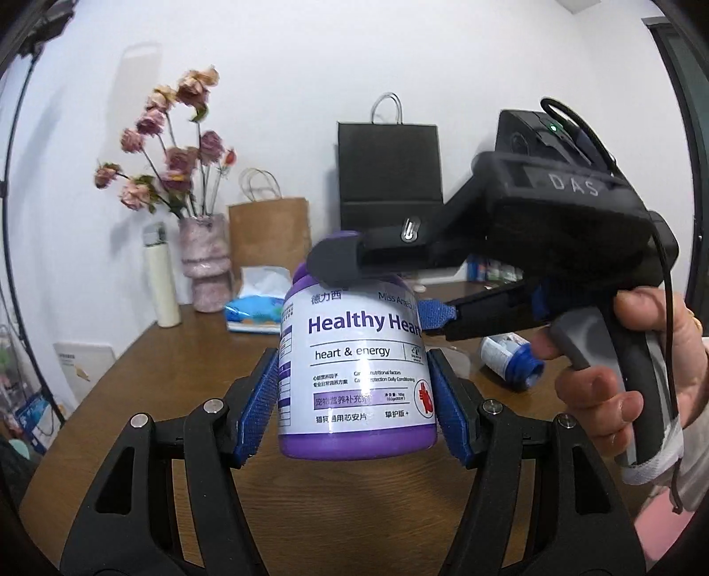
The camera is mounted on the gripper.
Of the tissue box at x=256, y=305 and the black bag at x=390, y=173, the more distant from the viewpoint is the black bag.
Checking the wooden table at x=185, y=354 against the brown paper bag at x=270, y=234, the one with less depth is the wooden table.
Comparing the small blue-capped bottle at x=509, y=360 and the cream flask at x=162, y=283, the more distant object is the cream flask.
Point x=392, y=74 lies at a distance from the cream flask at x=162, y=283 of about 82.4 cm.
